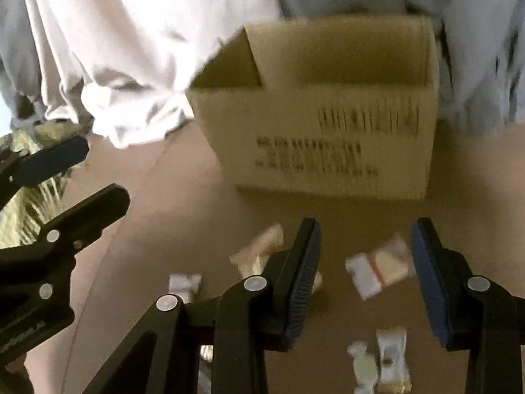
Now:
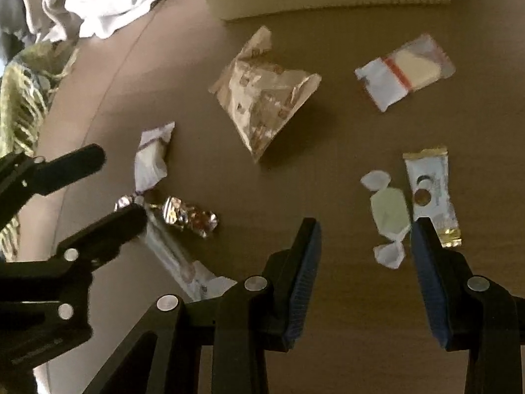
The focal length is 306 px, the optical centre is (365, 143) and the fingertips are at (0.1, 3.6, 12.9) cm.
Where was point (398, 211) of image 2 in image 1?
[371, 369]
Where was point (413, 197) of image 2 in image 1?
[381, 362]
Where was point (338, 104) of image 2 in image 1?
[331, 288]
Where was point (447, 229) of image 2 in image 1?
[402, 381]
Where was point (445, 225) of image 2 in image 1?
[400, 378]
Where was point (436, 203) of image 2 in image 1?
[395, 366]
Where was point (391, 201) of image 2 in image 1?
[366, 364]
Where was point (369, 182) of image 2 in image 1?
[352, 350]
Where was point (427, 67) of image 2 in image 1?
[397, 266]
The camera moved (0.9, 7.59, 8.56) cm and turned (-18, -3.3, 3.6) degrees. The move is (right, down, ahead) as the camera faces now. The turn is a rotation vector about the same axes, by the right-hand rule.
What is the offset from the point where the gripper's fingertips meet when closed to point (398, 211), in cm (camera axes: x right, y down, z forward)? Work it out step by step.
In image 1: (371, 369)
Lens distortion: too large to triangulate
Depth by eye ≈ 15.7 cm
Right of the camera ≈ 1.8 cm
Down from the camera ≈ 3.6 cm
From the fingertips = (right, down, depth) - fingertips = (1.8, 3.6, 15.7) - (0.1, 3.6, 12.9) = (1.7, 0.0, 2.8) cm
If I closed now, would that point be between the fingertips? no
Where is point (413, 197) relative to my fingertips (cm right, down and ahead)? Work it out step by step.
In image 1: (381, 362)
Lens distortion: too large to triangulate
Depth by eye ≈ 16.0 cm
Right of the camera = (x - centre x) · depth / focal length = (413 - 365) · 16.0 / 306 = 2.5 cm
Down from the camera = (y - centre y) · depth / focal length = (197 - 143) · 16.0 / 306 = 2.8 cm
From the fingertips = (right, down, depth) - fingertips = (2.5, 2.8, 16.0) - (0.1, 3.6, 12.9) = (2.4, -0.8, 3.1) cm
If I closed now, would that point be between the fingertips? no
